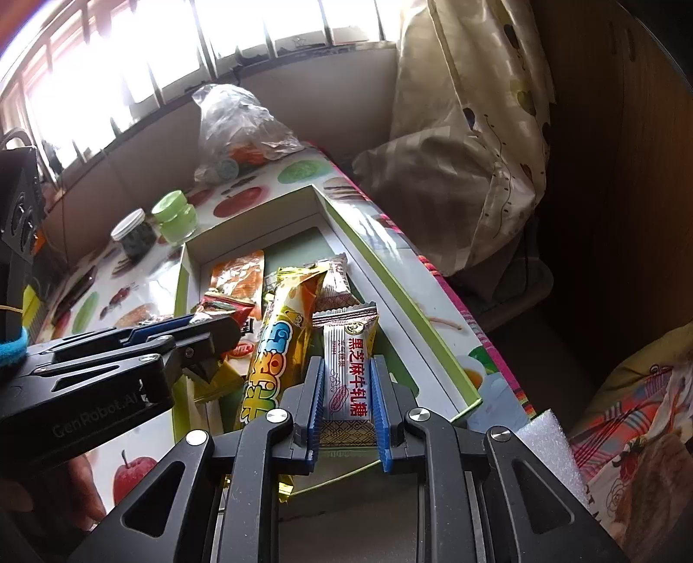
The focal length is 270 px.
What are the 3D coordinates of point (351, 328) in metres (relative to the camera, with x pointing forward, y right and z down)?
(0.126, 0.003, 0.016)

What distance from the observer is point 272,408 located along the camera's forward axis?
0.10 meters

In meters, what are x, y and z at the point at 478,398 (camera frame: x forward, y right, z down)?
(0.095, 0.055, 0.043)

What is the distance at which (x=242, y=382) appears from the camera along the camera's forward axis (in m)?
0.15

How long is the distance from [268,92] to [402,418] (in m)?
0.66

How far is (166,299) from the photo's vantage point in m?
0.24

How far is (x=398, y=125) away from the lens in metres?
0.54

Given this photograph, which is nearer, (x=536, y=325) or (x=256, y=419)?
(x=256, y=419)

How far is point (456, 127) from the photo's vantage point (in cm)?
43.8

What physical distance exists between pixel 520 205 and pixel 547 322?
49.9 centimetres

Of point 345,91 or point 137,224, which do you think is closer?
point 137,224

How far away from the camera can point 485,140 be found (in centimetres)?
37.8

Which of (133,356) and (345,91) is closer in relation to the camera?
(133,356)

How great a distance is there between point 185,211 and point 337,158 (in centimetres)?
42.6

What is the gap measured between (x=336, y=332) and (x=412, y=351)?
54 mm

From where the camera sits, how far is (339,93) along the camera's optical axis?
50.2 cm

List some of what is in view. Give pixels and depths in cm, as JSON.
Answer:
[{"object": "sesame nougat bar", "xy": [346, 368], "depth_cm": 11.3}]

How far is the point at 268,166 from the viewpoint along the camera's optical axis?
1.463 ft
